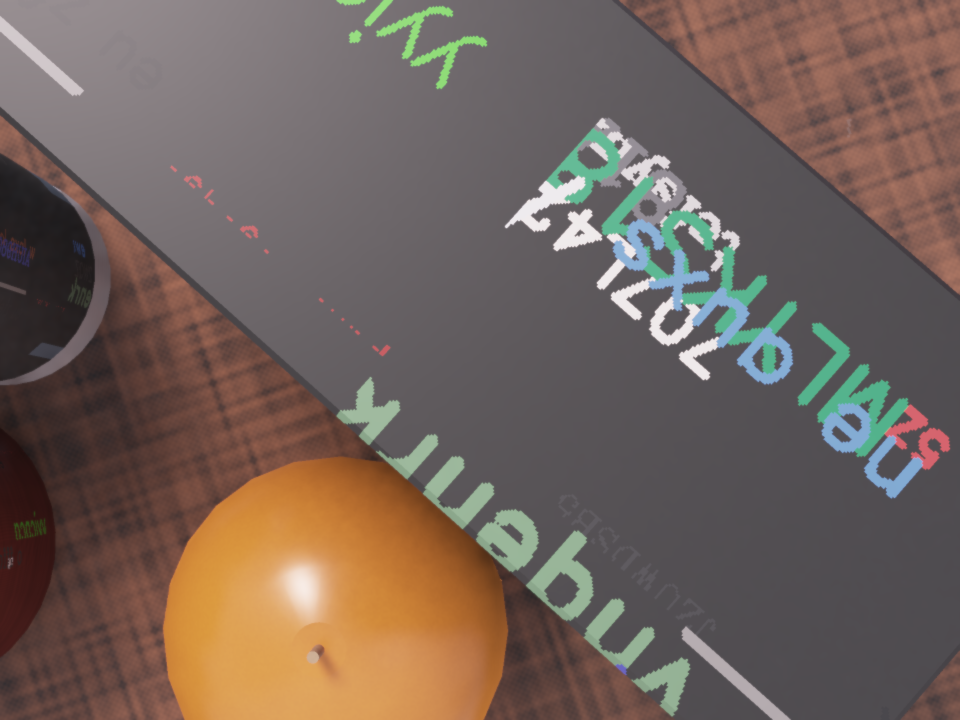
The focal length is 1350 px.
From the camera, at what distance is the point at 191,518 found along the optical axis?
36.5 centimetres

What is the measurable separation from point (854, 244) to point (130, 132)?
8.4 cm

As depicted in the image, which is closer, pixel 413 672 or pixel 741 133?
pixel 741 133

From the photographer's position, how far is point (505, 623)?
0.319m

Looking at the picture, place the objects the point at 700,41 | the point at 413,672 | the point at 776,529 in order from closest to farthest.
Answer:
the point at 776,529
the point at 413,672
the point at 700,41

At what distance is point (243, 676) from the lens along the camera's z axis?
0.952 ft

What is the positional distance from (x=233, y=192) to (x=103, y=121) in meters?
0.017

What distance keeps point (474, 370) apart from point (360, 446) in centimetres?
21.7

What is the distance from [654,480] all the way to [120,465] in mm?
245

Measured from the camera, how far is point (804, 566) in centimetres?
15.1

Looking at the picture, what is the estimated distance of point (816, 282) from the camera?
15.3 cm

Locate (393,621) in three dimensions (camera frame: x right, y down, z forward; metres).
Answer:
(-0.019, 0.056, 0.291)

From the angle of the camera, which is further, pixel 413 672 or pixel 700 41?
pixel 700 41

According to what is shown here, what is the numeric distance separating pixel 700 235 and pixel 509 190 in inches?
0.88

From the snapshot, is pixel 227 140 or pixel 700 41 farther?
pixel 700 41

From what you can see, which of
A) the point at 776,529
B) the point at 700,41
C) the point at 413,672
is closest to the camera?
the point at 776,529

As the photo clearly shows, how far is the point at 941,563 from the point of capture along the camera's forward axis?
151 mm

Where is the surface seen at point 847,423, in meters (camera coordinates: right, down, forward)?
(0.042, 0.007, 0.152)

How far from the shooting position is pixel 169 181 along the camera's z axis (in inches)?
6.08

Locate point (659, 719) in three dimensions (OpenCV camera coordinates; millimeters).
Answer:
(48, 97, 361)

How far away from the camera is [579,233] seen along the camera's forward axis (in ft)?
0.505

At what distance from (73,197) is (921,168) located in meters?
0.234

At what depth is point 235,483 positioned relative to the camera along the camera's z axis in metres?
0.366
